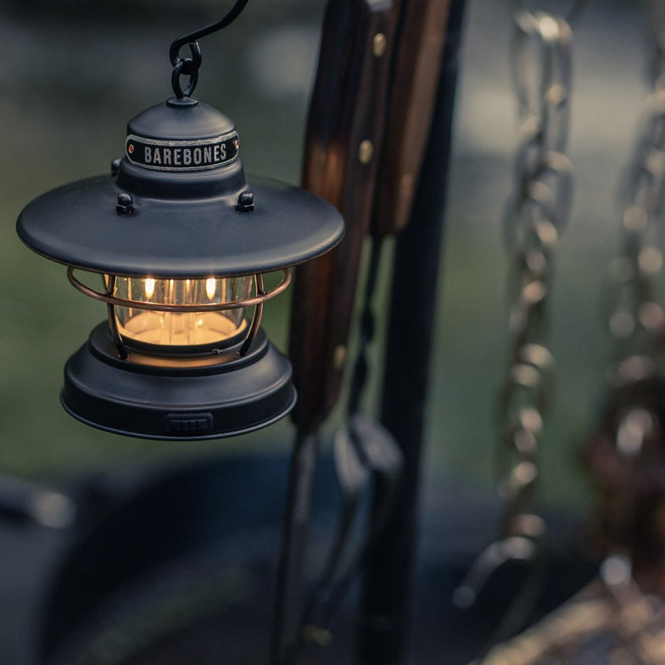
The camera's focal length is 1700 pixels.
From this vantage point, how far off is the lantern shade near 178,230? ~59.3 centimeters
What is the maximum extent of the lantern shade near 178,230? ~11.3 centimeters
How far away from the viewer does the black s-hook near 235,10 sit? ~58.9 centimeters
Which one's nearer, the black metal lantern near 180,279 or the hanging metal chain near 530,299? The black metal lantern
